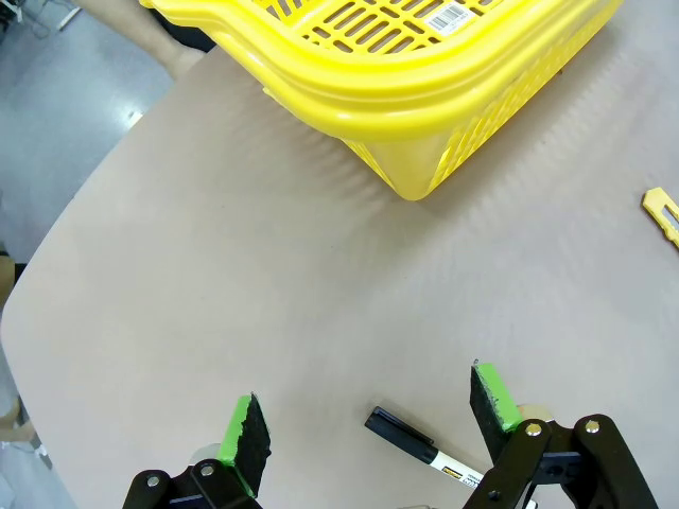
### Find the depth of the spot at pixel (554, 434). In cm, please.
8.7 centimeters

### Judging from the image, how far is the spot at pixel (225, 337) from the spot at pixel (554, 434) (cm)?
22.6 centimeters

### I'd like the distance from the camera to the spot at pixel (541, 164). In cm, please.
23.5 centimeters

